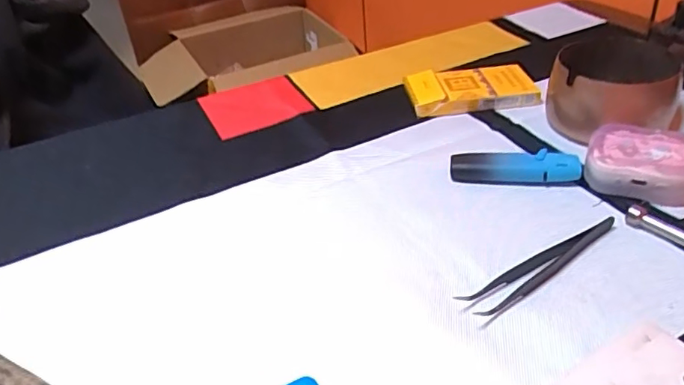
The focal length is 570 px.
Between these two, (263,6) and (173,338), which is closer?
(173,338)

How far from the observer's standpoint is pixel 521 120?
0.450 m

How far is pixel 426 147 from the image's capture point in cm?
42.6

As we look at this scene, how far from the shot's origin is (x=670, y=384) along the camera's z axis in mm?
241

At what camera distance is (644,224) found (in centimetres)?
33.3

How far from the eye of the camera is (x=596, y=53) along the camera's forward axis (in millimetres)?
475

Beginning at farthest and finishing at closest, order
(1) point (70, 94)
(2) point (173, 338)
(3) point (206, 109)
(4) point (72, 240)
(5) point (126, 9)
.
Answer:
1. (5) point (126, 9)
2. (1) point (70, 94)
3. (3) point (206, 109)
4. (2) point (173, 338)
5. (4) point (72, 240)

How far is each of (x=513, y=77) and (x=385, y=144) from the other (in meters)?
0.140

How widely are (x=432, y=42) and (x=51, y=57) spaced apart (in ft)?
2.324

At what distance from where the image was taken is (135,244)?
0.394 m

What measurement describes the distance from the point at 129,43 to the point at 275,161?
3.206ft

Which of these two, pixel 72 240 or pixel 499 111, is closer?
pixel 72 240

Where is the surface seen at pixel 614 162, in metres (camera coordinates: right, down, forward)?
(0.169, -0.019, 0.356)

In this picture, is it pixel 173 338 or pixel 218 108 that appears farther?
pixel 218 108

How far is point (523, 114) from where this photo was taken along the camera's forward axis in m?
0.457

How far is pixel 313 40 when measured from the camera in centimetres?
123.7

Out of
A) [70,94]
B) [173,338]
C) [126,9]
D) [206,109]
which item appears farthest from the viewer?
[126,9]

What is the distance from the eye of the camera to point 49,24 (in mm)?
933

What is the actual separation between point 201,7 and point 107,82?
29.0 cm

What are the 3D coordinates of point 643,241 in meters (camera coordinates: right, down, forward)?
(0.173, 0.028, 0.329)

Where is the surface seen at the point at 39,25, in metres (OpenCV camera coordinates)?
(-0.491, -0.271, 0.930)

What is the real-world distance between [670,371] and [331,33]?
3.431 feet

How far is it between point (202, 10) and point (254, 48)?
0.135m
